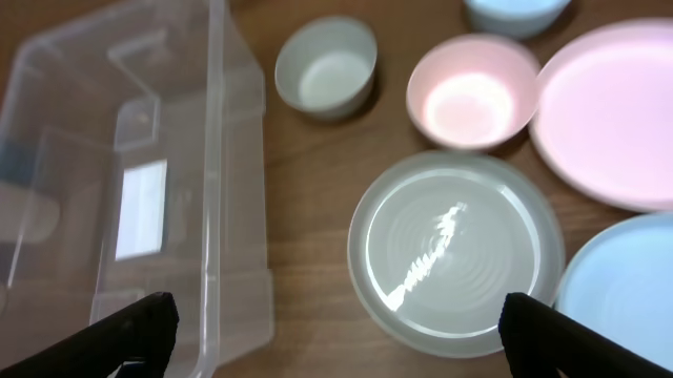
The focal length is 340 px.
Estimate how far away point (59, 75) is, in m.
0.428
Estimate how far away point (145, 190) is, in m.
0.453
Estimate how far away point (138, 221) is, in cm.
43.9
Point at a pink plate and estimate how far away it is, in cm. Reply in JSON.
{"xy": [621, 105], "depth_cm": 32.4}
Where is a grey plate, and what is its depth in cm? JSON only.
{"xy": [453, 252], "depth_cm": 32.5}
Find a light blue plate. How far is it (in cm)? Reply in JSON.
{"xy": [631, 284], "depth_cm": 27.8}
